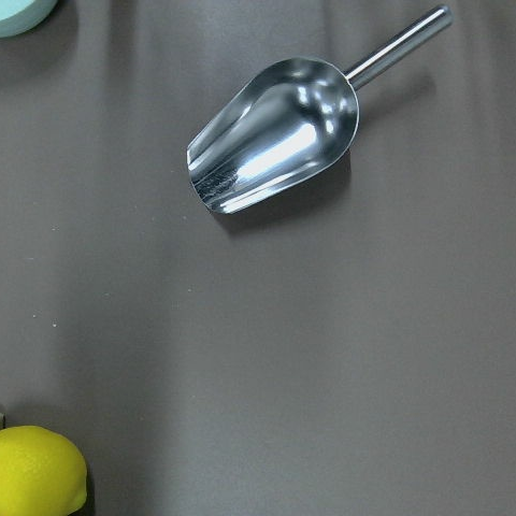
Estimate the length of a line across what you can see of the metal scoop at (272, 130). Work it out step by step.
True span ≈ 20.3 cm
Opposite edges: (190, 179), (414, 49)
Span in pixels = √((414 − 190)² + (179 − 49)²) = 259 px
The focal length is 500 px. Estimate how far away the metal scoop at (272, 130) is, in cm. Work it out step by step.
Distance from the camera = focal length × true span / span in pixels = 500 × 20.3 / 259 = 39.2 cm
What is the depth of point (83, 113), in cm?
44.6
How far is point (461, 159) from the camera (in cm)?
42.0
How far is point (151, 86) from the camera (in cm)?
44.6
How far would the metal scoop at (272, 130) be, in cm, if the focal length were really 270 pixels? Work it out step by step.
Distance from the camera = focal length × true span / span in pixels = 270 × 20.3 / 259 = 21.2 cm
